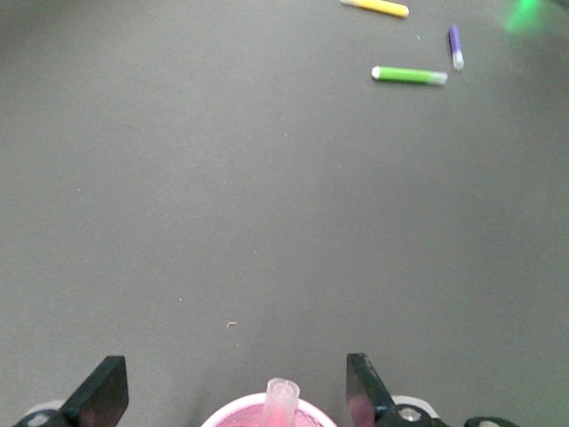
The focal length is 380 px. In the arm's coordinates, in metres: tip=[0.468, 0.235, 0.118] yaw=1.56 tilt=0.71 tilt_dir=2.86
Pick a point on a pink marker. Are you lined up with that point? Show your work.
Pink marker: at (279, 407)
Going straight down, the gripper lands at: (213, 416)
Offset right in the picture ≈ 0.025 m
Offset up in the picture ≈ -0.007 m (measured in the arm's xy plane; from this camera angle, the point appears above the landing spot)
Picture right, in the arm's axes = (cos(yaw), sin(yaw)) = (cos(1.56), sin(1.56)) = (0.011, 1.000)
Picture up, in the arm's axes = (-sin(yaw), cos(yaw)) = (-1.000, 0.011)
Move = offset right · picture right + offset up · picture up = 0.025 · (0.011, 1.000) + (-0.007) · (-1.000, 0.011) = (0.007, 0.025) m
Goal = tip + move = (0.468, 0.235) + (0.007, 0.025) = (0.475, 0.260) m
Length of the move = √(0.007² + 0.025²) = 0.026 m
Lined up (within 0.02 m)? 0.026 ≥ 0.02, so no
